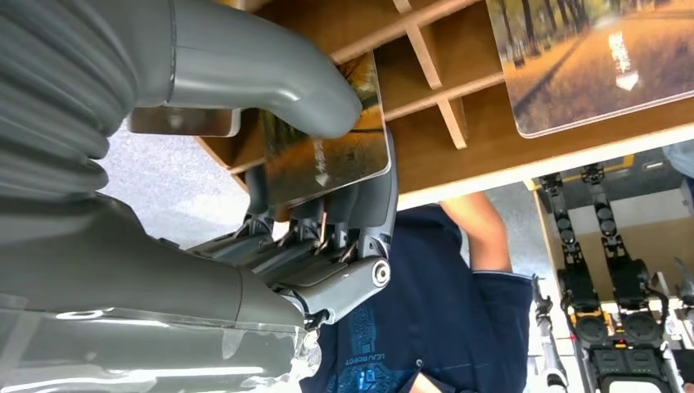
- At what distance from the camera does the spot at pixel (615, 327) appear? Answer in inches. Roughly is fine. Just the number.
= 66
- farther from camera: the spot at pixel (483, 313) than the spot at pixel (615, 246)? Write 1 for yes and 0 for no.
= 0
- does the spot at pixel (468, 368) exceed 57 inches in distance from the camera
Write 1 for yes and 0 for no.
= 0
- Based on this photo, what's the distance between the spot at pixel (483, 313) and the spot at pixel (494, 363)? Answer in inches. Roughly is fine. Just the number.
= 4
